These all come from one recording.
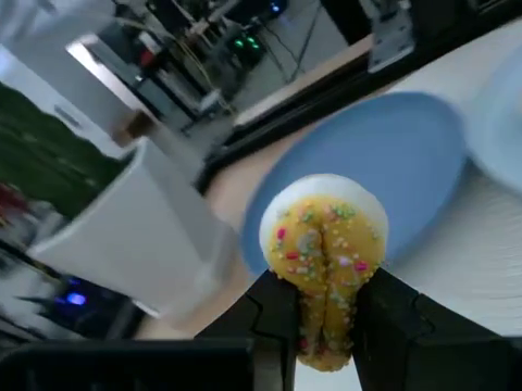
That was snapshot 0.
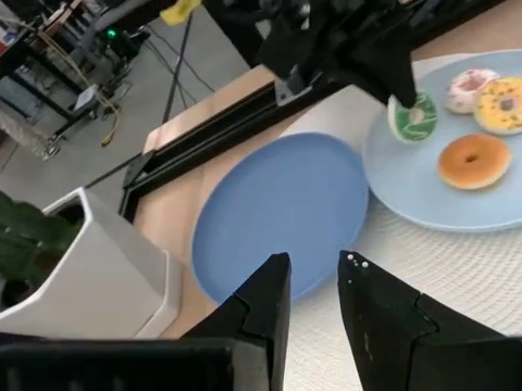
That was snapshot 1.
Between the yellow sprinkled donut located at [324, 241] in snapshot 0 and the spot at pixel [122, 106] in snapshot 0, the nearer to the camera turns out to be the yellow sprinkled donut located at [324, 241] in snapshot 0.
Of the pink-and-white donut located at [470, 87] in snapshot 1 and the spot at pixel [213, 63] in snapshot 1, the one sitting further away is the spot at pixel [213, 63] in snapshot 1.
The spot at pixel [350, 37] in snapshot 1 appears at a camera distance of 0.271m.
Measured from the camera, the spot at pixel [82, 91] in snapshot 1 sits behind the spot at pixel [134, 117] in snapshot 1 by 0.788m.
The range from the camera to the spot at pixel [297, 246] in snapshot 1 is 0.329m.
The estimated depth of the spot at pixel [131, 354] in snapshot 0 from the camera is 0.036m.
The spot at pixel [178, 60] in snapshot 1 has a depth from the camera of 3.432m.
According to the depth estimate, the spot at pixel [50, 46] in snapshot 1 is 3.723m from the camera.
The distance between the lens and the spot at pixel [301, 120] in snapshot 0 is 0.459m.
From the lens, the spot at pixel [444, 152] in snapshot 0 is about 0.235m away.
